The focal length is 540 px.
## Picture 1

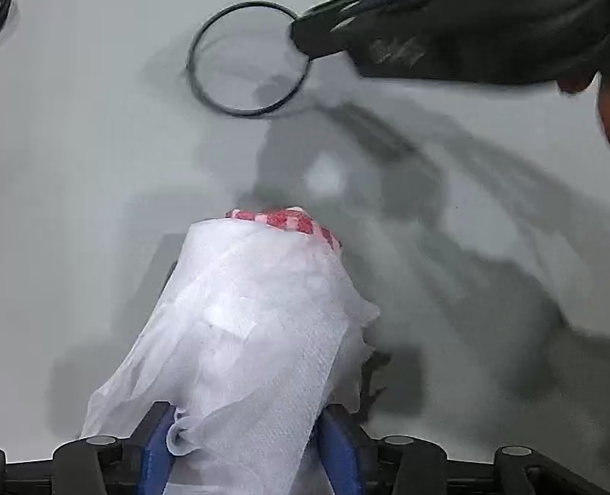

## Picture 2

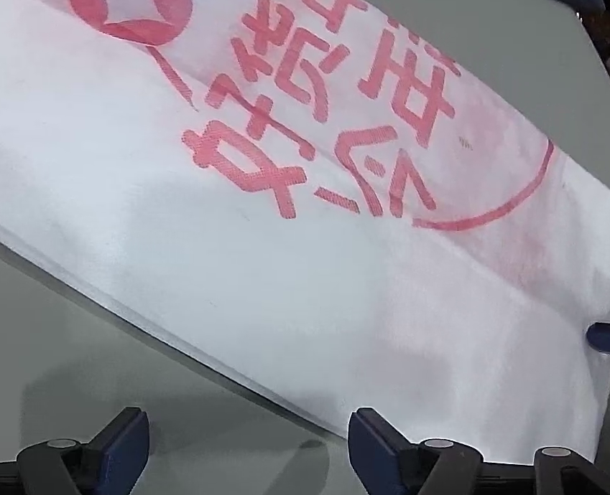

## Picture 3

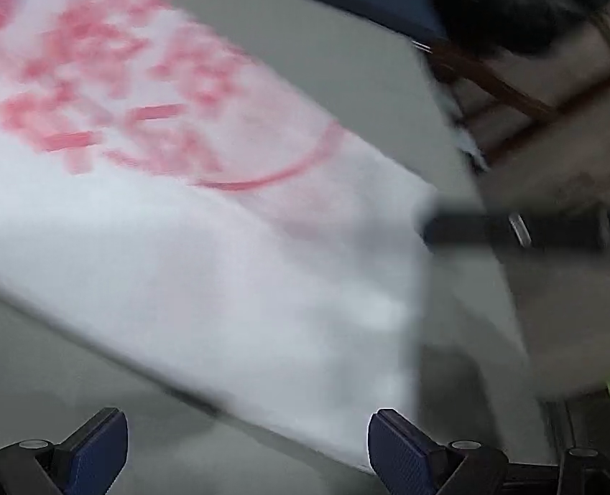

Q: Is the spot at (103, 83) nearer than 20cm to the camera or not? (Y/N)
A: N
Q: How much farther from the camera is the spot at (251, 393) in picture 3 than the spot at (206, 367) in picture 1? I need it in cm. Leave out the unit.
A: 9.3
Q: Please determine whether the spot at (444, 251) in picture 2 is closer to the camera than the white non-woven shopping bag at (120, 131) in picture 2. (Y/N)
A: N
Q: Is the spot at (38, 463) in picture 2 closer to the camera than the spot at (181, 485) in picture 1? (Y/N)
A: Y
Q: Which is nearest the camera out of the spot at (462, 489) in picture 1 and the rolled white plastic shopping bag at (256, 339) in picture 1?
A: spot at (462, 489) in picture 1
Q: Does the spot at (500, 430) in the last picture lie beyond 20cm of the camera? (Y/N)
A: Y
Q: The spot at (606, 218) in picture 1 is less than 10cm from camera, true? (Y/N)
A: N
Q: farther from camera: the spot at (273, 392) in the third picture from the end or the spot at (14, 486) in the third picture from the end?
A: spot at (273, 392) in the third picture from the end
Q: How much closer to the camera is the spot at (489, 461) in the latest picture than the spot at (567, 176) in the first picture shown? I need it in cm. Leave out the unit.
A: 18.3
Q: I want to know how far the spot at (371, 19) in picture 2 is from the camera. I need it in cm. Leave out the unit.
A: 26.6
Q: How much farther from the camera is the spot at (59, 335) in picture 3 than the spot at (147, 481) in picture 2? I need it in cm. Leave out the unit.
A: 3.8
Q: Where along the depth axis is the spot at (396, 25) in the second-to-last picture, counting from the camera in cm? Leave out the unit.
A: 27.4
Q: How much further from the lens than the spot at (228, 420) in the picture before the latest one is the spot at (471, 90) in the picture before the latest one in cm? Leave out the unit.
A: 11.0
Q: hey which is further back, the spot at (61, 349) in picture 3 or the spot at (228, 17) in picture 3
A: spot at (228, 17) in picture 3
